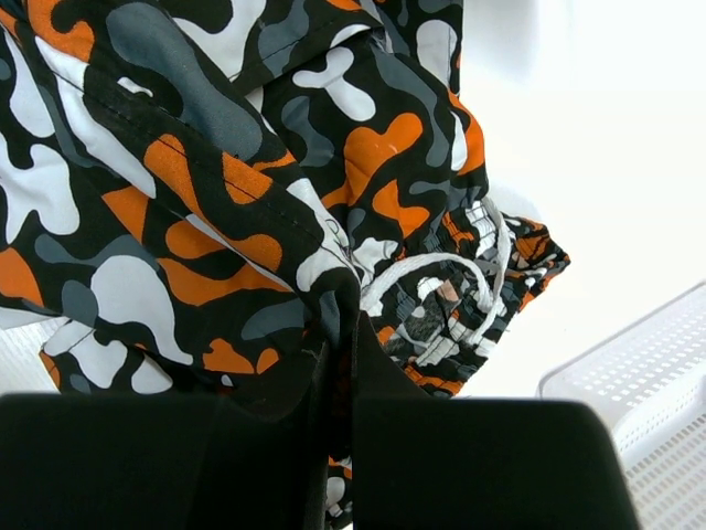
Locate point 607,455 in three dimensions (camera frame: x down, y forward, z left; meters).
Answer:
(0.014, 0.031, -0.018)

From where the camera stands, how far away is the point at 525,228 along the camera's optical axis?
1.023 ft

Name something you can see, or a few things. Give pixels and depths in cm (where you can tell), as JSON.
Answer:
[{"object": "shorts", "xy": [221, 166], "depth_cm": 11.6}, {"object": "white drawstring", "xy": [415, 264]}]

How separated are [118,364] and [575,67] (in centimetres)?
37.2

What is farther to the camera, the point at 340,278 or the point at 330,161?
the point at 330,161

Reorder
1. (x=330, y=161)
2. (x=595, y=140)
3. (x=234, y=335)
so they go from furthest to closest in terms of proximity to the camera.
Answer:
(x=595, y=140) → (x=330, y=161) → (x=234, y=335)

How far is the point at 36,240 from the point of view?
0.538 ft

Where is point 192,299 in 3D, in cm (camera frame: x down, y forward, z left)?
(1.5, 16.9, 6.7)

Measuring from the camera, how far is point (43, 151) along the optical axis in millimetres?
150

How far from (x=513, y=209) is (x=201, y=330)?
0.27 m

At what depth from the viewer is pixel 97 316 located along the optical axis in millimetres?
173

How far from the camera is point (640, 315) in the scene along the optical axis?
1.563 feet

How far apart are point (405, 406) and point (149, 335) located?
16.9cm

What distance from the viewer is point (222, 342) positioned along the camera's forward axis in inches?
6.83

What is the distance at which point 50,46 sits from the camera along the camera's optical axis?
0.377 feet

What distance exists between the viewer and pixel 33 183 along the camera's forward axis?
155mm

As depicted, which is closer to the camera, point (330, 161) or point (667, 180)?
point (330, 161)

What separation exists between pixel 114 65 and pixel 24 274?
100mm
